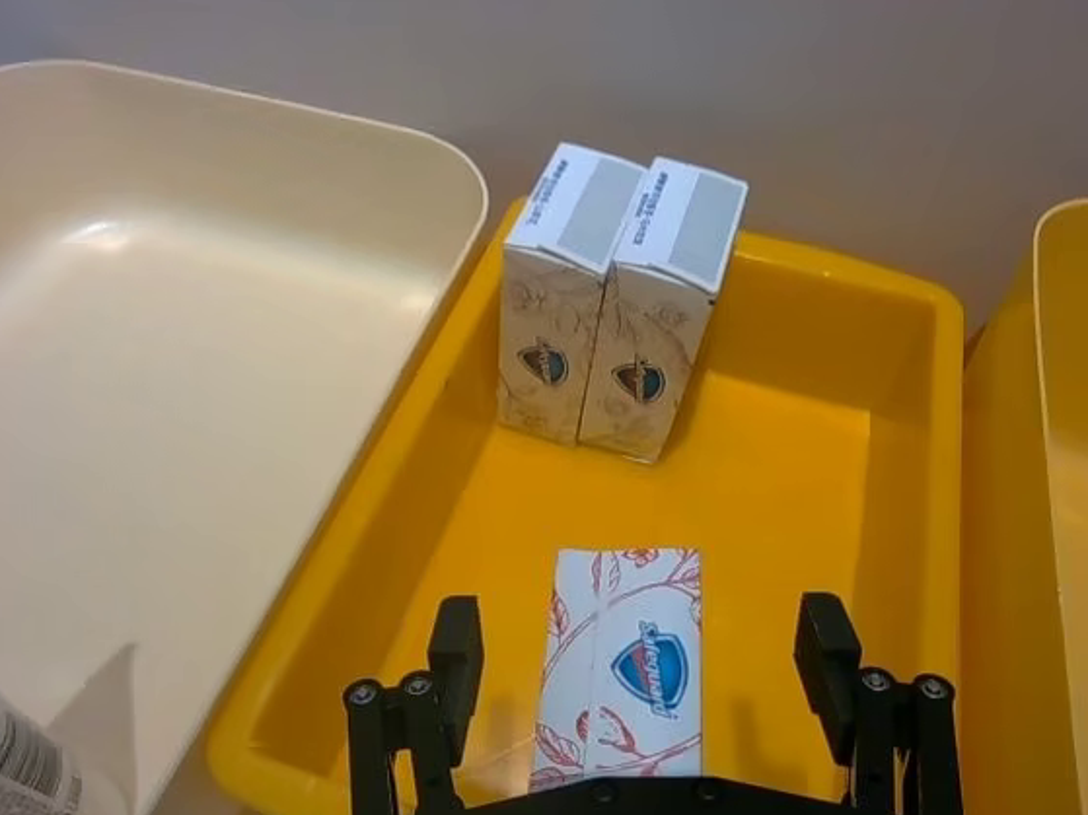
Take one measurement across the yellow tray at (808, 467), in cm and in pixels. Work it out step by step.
Real span ~ 18.6 cm
Opposite edges: (321, 531), (956, 542)
Span in pixels = sqrt((956 - 321)**2 + (542 - 531)**2) = 635 px
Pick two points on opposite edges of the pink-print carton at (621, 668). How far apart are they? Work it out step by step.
Real span ~ 3.4 cm
Opposite edges: (544, 669), (700, 667)
Span in pixels = sqrt((700 - 544)**2 + (669 - 667)**2) = 156 px
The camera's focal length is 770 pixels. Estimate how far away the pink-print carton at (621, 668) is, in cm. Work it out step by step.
Distance = focal length * real span / span in pixels = 770 * 3.4 / 156 = 16.8 cm
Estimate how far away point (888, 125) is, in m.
0.266
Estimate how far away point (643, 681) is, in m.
0.163
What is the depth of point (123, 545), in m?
0.291
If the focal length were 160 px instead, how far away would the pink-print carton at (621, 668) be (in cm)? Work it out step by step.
Distance = focal length * real span / span in pixels = 160 * 3.4 / 156 = 3.5 cm
